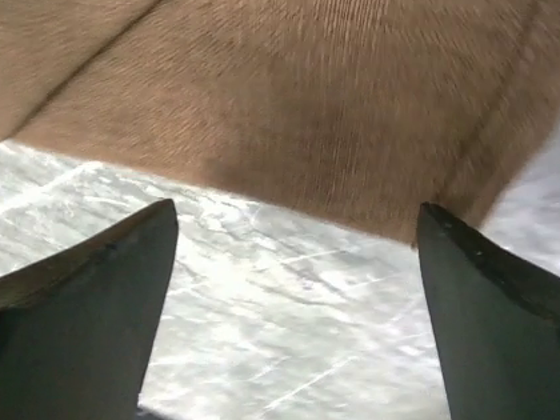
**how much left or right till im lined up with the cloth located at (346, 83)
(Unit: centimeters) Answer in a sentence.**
The side-to-side move that centers the gripper on the cloth located at (346, 83) is 1.4 centimeters right.

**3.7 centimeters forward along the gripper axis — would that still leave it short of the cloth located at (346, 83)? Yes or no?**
no

